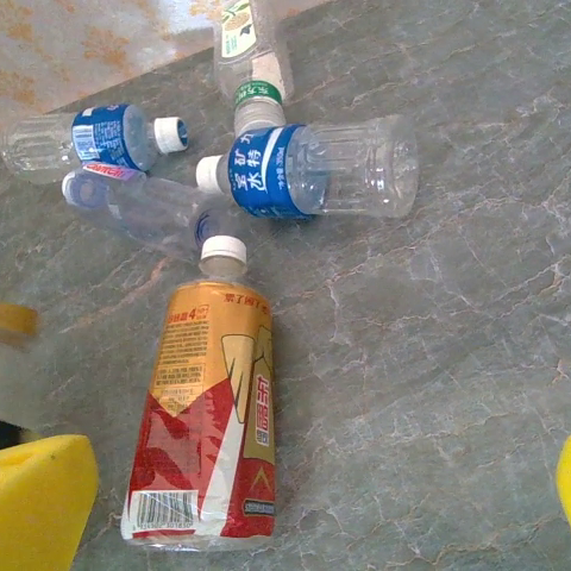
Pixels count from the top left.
To come at the blue-labelled bottle seen at (43, 148) from its side facing away from the gripper, should you approach it from its left or right, in the camera's view?
left

If the robot shifts sideways to the camera's left, does it go away from or toward the blue-labelled bottle seen at (43, 148)?
toward

